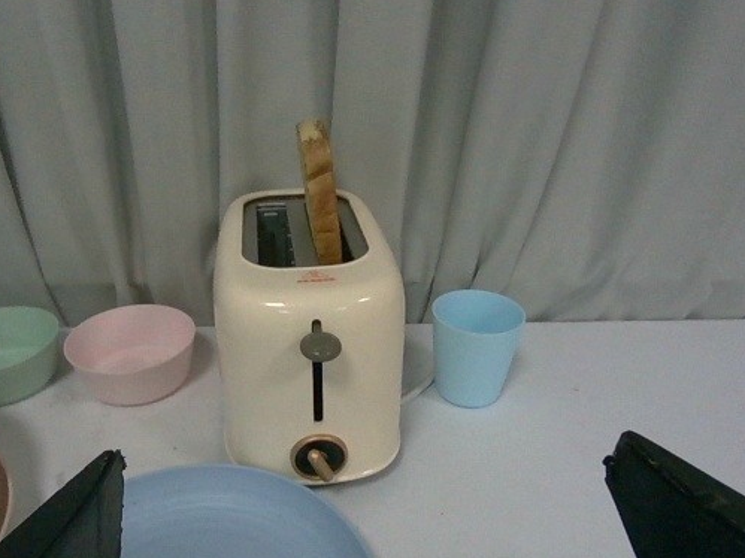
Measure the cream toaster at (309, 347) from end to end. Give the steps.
Physical span ≈ 19.3 cm
Edge pixels: (309, 227), (309, 484)
Span in pixels = 484 - 227 = 257 px
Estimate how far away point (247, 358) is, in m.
0.38
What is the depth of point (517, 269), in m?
0.59
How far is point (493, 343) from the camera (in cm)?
47.7
